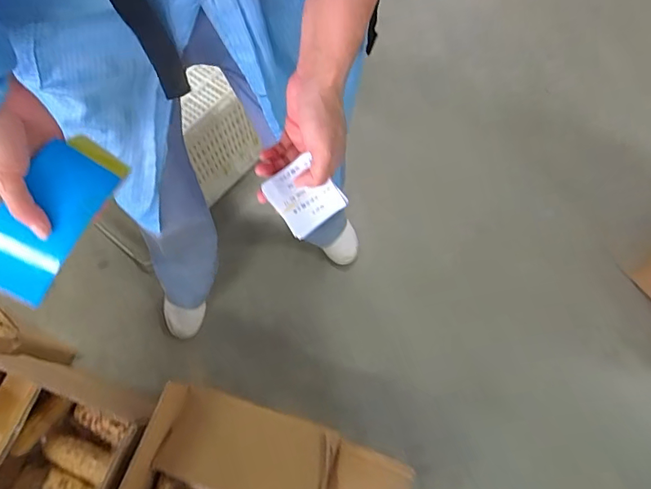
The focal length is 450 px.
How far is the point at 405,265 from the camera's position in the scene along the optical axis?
3.664ft

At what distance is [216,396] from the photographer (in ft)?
2.62

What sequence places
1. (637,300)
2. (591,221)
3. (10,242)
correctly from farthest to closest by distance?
(591,221)
(637,300)
(10,242)

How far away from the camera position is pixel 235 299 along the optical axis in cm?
107.5

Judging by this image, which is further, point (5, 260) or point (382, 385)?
point (382, 385)

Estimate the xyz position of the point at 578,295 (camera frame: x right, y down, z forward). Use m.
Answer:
(0.650, 0.131, 1.161)

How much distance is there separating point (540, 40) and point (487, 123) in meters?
0.31

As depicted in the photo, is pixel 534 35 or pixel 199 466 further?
pixel 534 35

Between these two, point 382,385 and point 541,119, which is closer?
point 382,385

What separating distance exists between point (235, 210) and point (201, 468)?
0.60 meters

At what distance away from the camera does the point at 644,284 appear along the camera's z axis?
1093 millimetres

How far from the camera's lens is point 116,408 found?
66.1 centimetres

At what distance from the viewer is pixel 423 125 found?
134.8 centimetres

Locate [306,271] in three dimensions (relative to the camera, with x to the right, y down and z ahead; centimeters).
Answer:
(-4.6, 6.7, 110.6)

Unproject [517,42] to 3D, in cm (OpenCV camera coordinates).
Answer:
(58.2, -61.3, 137.3)

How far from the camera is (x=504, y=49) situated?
53.86 inches

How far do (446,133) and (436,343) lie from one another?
0.65 metres

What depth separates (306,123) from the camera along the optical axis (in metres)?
0.40

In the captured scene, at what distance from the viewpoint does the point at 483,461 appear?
0.96 meters

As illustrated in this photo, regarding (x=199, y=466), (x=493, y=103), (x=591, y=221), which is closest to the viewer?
(x=199, y=466)

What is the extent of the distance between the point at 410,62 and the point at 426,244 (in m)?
0.59

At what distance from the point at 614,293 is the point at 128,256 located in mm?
1189

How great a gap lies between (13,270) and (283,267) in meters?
0.71
